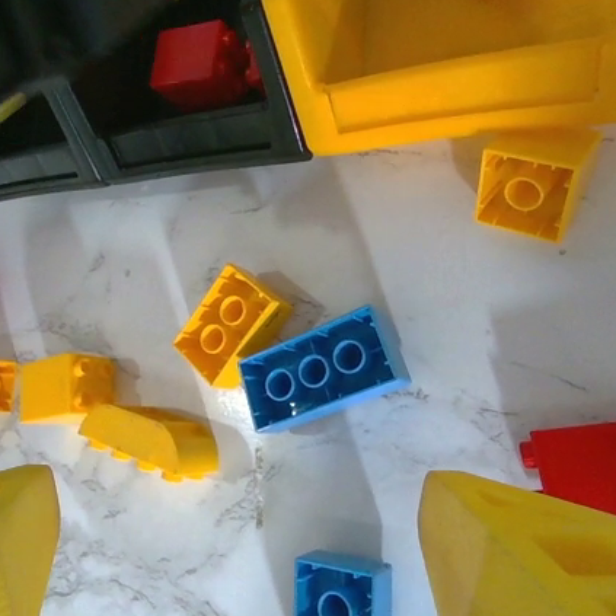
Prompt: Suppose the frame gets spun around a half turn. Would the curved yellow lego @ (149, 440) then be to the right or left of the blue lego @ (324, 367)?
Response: right

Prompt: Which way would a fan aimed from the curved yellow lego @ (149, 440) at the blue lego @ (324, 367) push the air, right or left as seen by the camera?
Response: right

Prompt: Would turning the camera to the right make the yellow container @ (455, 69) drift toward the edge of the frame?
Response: no

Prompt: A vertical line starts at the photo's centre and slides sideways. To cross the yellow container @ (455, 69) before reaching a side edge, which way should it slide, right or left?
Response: right

